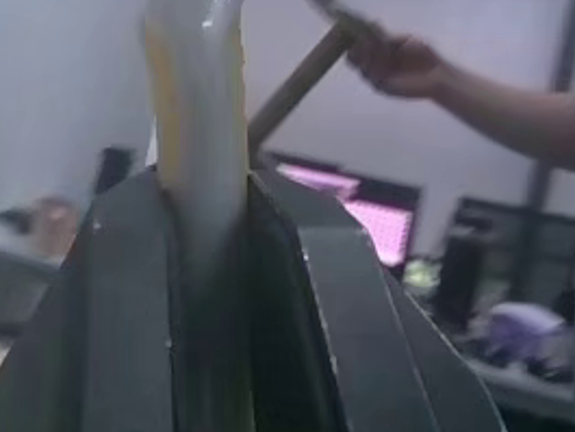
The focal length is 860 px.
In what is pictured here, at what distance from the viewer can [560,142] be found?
0.924 m

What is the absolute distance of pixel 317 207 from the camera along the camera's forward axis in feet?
0.277

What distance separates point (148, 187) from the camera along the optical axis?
0.281 ft

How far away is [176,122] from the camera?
8.8 cm

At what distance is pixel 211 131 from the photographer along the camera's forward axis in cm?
8.8

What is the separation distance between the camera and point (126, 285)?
0.224 feet

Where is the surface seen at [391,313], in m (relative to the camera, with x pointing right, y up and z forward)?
(0.008, -0.008, 0.071)

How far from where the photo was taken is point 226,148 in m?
0.088

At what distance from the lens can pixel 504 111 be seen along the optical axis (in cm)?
93.3

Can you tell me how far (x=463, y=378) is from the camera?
6.8cm
